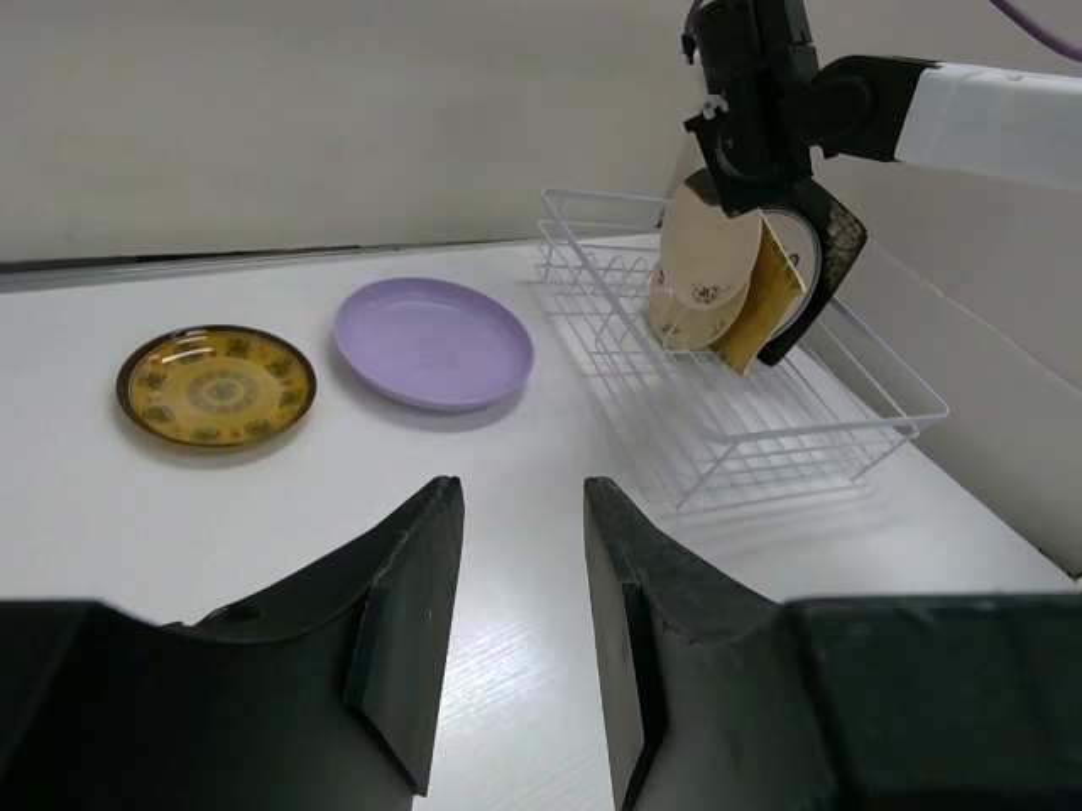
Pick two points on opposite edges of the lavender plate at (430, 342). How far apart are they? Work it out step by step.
Real span: about 19.7 cm
Opposite edges: (335, 320), (532, 369)
Span in the image = sqrt((532 - 335)^2 + (369 - 320)^2) = 203 px
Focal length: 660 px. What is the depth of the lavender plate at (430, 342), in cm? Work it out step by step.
Distance = focal length * real span / span in the image = 660 * 19.7 / 203 = 64.0 cm
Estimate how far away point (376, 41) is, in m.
0.651
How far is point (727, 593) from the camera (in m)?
0.080
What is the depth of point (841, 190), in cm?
85.9
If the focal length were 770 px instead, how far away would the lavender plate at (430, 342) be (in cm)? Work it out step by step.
Distance = focal length * real span / span in the image = 770 * 19.7 / 203 = 74.7 cm
